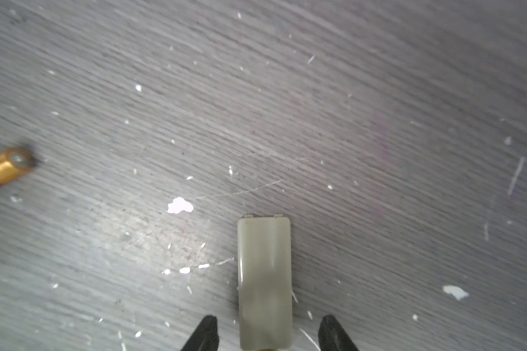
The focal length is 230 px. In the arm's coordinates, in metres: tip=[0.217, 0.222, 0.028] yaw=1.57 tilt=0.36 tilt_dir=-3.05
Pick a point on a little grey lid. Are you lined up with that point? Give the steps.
Little grey lid: at (265, 282)
Where the gripper would land: (268, 311)
Gap right in the image ≈ -0.002 m
Gap up in the image ≈ 0.012 m
Image right, in the arm's axes = (cos(yaw), sin(yaw)) = (cos(1.57), sin(1.57)) = (0.001, 1.000)
Image up, in the arm's axes = (-sin(yaw), cos(yaw)) = (-1.000, 0.001)
Move = gap right * image right + gap up * image up = -0.002 * (0.001, 1.000) + 0.012 * (-1.000, 0.001) = (-0.012, -0.002) m
Target = tip + move = (0.217, 0.222) + (-0.012, -0.002) = (0.205, 0.220) m
Distance to move = sqrt((-0.012)^2 + (-0.002)^2) = 0.012 m
Lined up (within 0.02 m)? 0.012 < 0.02, so yes
